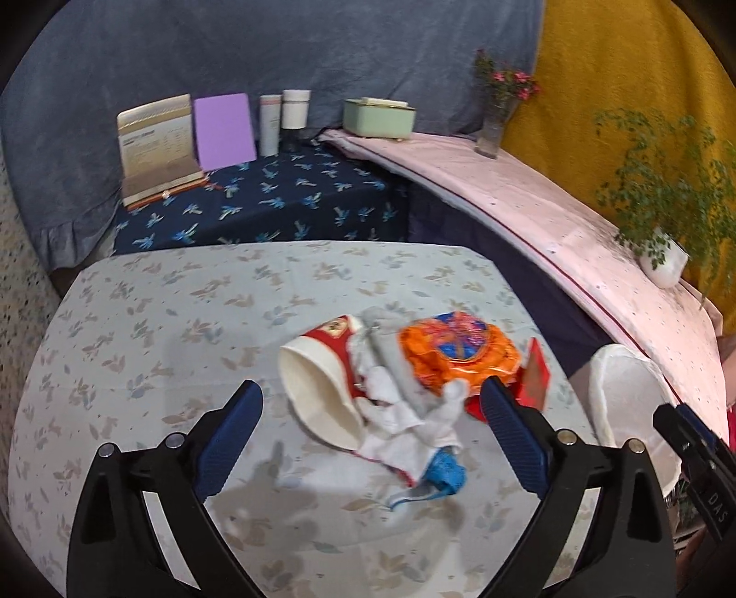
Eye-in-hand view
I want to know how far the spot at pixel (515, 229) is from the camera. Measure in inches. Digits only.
17.4
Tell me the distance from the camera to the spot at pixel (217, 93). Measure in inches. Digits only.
21.7
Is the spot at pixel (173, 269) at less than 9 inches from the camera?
No
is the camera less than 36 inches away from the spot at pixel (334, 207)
Yes
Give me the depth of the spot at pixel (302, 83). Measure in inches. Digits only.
25.5
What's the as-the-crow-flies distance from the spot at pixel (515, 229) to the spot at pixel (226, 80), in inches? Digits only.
32.2
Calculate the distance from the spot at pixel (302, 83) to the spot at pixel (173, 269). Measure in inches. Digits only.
27.5
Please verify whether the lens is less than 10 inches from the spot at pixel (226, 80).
No
